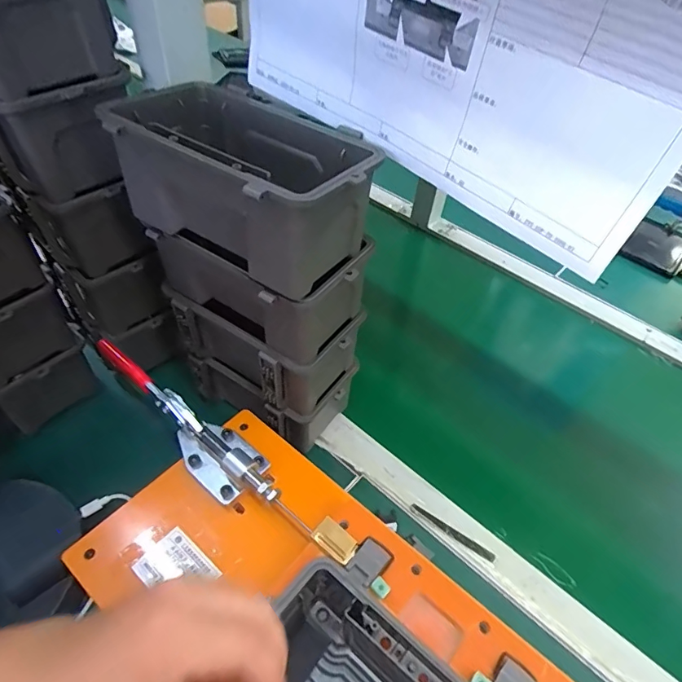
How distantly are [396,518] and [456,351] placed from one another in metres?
0.998

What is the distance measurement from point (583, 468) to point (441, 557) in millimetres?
1173

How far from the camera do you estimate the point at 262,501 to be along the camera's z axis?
1.147 ft

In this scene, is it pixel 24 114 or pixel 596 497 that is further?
pixel 596 497

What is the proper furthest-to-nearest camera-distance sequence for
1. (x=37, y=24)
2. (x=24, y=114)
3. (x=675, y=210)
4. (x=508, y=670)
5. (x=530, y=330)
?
1. (x=530, y=330)
2. (x=675, y=210)
3. (x=37, y=24)
4. (x=24, y=114)
5. (x=508, y=670)

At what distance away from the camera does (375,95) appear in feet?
1.004

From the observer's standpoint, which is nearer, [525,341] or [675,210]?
[675,210]

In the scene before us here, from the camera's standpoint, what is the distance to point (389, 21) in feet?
0.889

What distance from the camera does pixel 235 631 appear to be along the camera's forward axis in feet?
0.700

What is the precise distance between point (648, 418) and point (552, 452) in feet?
0.943

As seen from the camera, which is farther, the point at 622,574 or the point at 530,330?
the point at 530,330

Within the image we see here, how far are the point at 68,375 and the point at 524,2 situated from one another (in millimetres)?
474

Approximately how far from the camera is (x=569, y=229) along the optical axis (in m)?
0.249

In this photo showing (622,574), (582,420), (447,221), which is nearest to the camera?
(447,221)

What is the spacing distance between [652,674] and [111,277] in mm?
588

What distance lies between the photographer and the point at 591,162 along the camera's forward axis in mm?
231

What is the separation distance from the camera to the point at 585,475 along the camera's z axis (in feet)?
4.489

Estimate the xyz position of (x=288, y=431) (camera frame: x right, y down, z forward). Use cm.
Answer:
(-5.2, 9.1, 45.7)

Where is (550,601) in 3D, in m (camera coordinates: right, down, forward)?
(0.192, 0.240, 0.407)

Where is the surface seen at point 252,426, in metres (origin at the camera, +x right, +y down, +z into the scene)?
(-0.082, 0.080, 0.425)

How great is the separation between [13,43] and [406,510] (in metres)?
0.552

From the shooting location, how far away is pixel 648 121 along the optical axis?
0.207 metres

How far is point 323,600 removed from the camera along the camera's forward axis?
371 mm
